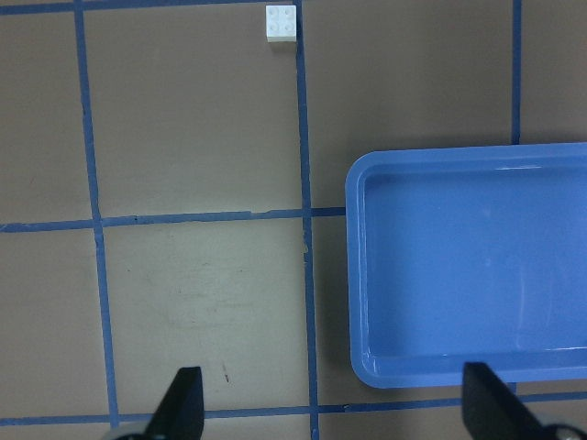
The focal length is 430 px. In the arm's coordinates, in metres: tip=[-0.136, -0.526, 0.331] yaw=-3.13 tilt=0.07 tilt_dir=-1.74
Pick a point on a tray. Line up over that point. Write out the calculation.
Tray: pixel (468, 237)
Where the gripper would land: (305, 256)
Error right in the picture ≈ 0.188 m
Error up in the picture ≈ 0.019 m
Picture right, in the arm's axes = (cos(yaw), sin(yaw)) = (cos(-3.13), sin(-3.13)) = (-1.000, -0.012)
Picture up, in the arm's axes = (-sin(yaw), cos(yaw)) = (0.012, -1.000)
Move = error right × picture right + error up × picture up = 0.188 × (-1.000, -0.012) + 0.019 × (0.012, -1.000) = (-0.188, -0.021) m
Target = tip + move = (-0.136, -0.526) + (-0.188, -0.021) = (-0.324, -0.547) m
Distance to move = √((-0.188)² + (-0.021)²) = 0.189 m
Lined up to begin with (within 0.02 m)? 0.189 ≥ 0.02, so no
